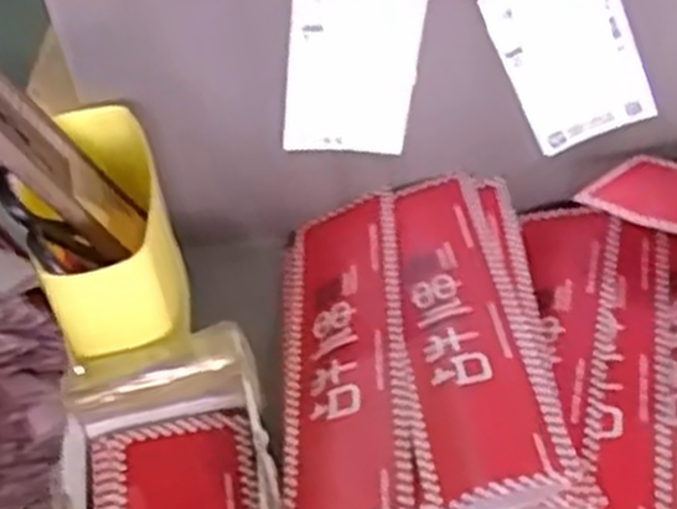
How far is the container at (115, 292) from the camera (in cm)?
57.3
